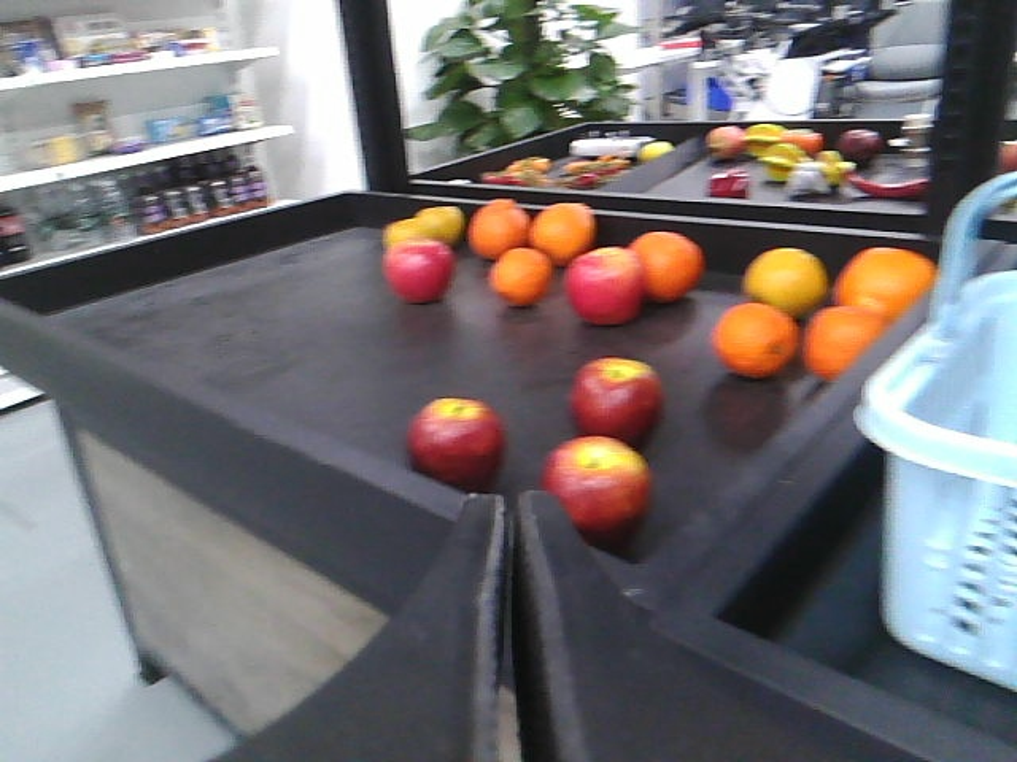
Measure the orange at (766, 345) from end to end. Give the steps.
True span ≈ 7.4 cm
Edges: (719, 322), (792, 358)
Span in pixels = √((792 − 719)² + (358 − 322)²) = 81 px
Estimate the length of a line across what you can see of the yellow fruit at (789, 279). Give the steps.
True span ≈ 8.6 cm
Edges: (751, 262), (825, 295)
Span in pixels = √((825 − 751)² + (295 − 262)²) = 81 px
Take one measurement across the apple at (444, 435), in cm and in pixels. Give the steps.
True span ≈ 7.4 cm
Edges: (410, 422), (500, 456)
Span in pixels = √((500 − 410)² + (456 − 422)²) = 96 px
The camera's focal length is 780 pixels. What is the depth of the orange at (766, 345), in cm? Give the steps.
Depth = focal length × true span ÷ span in pixels = 780 × 7.4 ÷ 81 = 71.3 cm
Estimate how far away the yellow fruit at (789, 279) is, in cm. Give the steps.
Depth = focal length × true span ÷ span in pixels = 780 × 8.6 ÷ 81 = 82.8 cm
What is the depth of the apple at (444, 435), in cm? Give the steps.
Depth = focal length × true span ÷ span in pixels = 780 × 7.4 ÷ 96 = 60.1 cm
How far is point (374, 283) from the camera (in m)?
1.20
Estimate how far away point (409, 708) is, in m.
0.07
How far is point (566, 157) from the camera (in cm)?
204.2
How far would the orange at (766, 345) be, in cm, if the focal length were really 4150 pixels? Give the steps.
Depth = focal length × true span ÷ span in pixels = 4150 × 7.4 ÷ 81 = 379.1 cm
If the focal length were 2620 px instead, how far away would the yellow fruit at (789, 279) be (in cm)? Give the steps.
Depth = focal length × true span ÷ span in pixels = 2620 × 8.6 ÷ 81 = 278.2 cm
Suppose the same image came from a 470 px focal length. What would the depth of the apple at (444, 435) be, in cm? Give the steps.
Depth = focal length × true span ÷ span in pixels = 470 × 7.4 ÷ 96 = 36.2 cm
